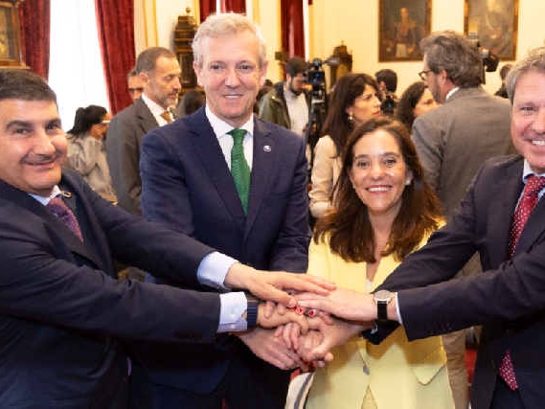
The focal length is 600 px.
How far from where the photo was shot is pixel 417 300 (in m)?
1.77

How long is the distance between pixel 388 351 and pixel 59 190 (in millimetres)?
1151

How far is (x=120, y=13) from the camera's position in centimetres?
692

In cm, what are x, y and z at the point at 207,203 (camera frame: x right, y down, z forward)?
(-23, 0, 206)

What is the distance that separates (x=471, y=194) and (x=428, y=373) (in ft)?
1.91

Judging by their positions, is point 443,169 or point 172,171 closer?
point 172,171

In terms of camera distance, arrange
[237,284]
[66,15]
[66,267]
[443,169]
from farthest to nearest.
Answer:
[66,15]
[443,169]
[237,284]
[66,267]

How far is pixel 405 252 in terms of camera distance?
2.08m

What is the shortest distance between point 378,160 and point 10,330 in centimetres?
136

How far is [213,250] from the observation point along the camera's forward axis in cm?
200

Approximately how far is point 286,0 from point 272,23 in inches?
28.3

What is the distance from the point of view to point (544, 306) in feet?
5.22

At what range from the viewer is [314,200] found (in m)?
3.55

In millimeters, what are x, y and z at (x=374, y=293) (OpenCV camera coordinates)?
(323, 281, 1893)

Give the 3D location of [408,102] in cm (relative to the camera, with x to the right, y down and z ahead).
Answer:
(107, -80, 472)

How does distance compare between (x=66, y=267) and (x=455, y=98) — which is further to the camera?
(x=455, y=98)

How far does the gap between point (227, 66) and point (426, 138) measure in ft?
5.00

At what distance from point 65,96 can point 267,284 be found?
5385 millimetres

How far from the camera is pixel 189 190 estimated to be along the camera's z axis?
2087 millimetres

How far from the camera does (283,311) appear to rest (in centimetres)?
205

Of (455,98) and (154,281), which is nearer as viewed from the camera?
(154,281)

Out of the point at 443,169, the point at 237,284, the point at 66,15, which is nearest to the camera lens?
the point at 237,284

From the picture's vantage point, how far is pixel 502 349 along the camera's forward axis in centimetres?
166
